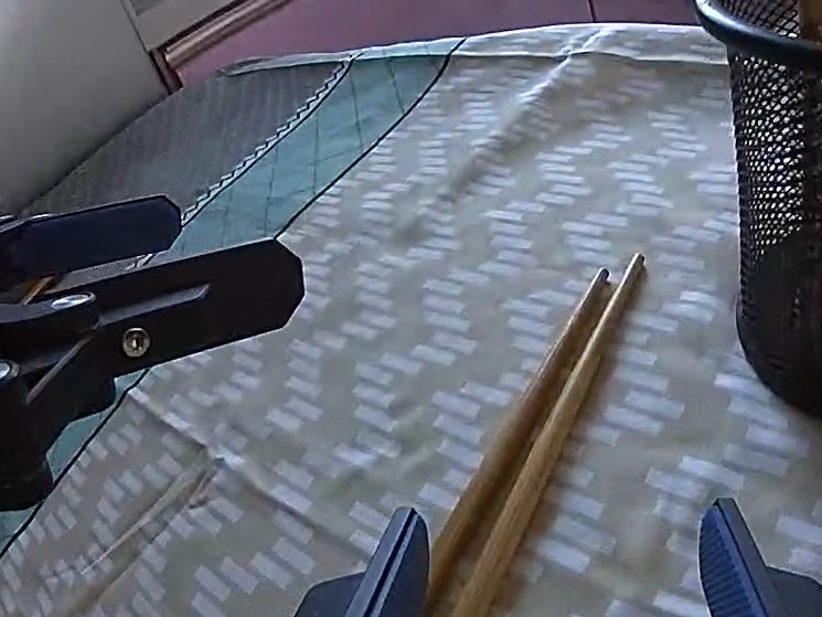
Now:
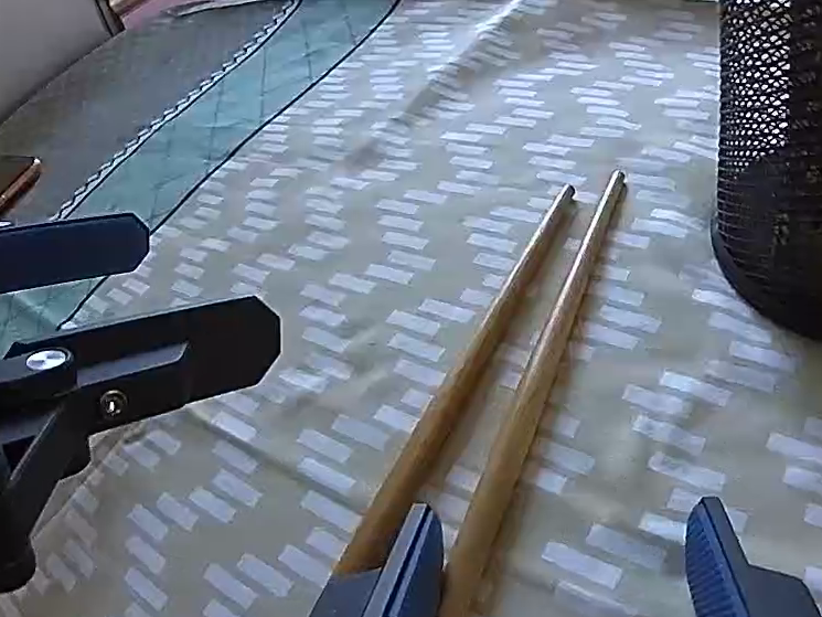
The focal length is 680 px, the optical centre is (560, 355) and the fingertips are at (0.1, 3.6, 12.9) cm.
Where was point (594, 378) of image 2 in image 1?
[617, 461]
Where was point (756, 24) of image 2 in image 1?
[768, 118]
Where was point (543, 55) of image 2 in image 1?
[582, 127]
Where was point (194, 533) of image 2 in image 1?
[254, 596]
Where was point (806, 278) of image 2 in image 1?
[820, 364]
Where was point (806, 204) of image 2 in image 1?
[818, 296]
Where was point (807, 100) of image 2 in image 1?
[819, 192]
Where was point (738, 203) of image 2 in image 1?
[756, 290]
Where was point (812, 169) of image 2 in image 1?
out of view
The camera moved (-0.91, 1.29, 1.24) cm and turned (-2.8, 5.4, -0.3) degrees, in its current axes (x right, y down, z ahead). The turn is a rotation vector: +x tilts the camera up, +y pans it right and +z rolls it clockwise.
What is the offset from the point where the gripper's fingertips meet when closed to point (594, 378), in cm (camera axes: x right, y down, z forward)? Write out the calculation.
Match in image 1: (617, 461)
Lens distortion: small
With the camera's turn undone = (617, 461) rotated by (2.8, -5.4, 0.3) degrees = (552, 427)
Disparity in y = 427 − 378 = 49 px
Pixels from centre = 427 − 355 = 72 px
Depth = (focal length × move down − pixels from centre × move ahead) / disparity = (680 × 1.29 − 72 × 1.24) / 49 = (877.2 − 89.28) / 49 = 787.92 / 49 = 16.1 cm
Right of the camera = (x − centre x) × depth / focal length = (594 − 560) × 16.1 / 680 = 0.8 cm
Down from the camera = (y − centre y) × depth / focal length = (378 − 355) × 16.1 / 680 = 0.5 cm
Offset = (right, down, depth) − fingertips = (0.8, 0.5, 16.1) − (0.1, 3.6, 12.9) = (0.7, -3.1, 3.2) cm
Between the fingers? no
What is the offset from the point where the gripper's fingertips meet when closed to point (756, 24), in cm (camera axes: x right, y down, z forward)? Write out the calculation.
Match in image 1: (768, 118)
Lens distortion: too large to triangulate
Depth by eye ≈ 11.6 cm
Right of the camera ≈ 3.8 cm
Down from the camera ≈ -6.4 cm
Offset = (right, down, depth) − fingertips = (3.8, -6.4, 11.6) − (0.1, 3.6, 12.9) = (3.7, -10.0, -1.3) cm
Between the fingers? no
